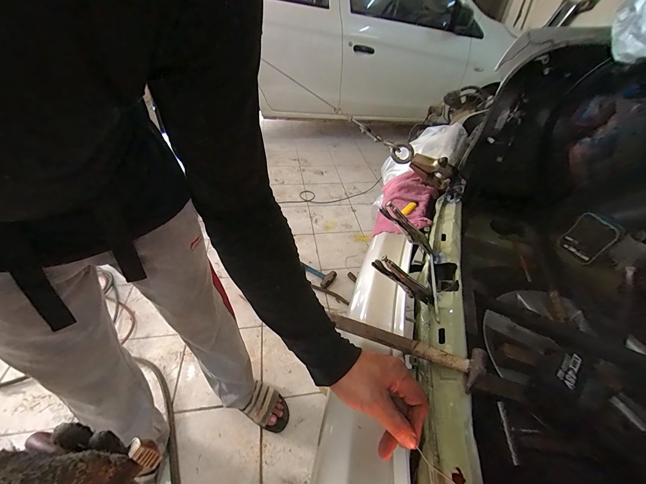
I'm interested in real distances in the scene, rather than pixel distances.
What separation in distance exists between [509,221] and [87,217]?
1.215 m

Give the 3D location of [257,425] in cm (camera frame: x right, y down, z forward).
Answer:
(-22.2, 62.5, 96.0)

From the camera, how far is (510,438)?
1.697 ft

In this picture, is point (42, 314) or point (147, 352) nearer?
point (42, 314)

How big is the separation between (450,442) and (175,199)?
22.08 inches

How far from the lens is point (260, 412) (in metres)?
0.948

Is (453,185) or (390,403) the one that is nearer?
(390,403)

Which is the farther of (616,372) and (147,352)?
(147,352)

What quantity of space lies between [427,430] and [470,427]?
0.053 m

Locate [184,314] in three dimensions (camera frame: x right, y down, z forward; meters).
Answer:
(-0.316, 0.166, 0.644)

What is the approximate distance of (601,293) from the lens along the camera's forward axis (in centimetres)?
84.7

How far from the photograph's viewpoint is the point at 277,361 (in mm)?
1134

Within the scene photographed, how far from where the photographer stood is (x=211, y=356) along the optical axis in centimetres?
79.1

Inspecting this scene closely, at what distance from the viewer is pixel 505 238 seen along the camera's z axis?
1.009 m

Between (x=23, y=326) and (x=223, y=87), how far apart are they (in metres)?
0.492

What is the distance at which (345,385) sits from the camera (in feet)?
1.028

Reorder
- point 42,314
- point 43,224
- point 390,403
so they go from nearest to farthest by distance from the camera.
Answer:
point 390,403 < point 43,224 < point 42,314

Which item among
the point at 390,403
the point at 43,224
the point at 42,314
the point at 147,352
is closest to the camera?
the point at 390,403

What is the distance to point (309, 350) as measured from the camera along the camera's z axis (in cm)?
33.3

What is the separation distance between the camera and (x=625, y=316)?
2.606 feet

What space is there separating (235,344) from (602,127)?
4.622 ft

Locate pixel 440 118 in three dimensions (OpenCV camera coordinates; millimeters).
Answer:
(878, -921, 2100)

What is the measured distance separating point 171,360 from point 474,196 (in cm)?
134.7
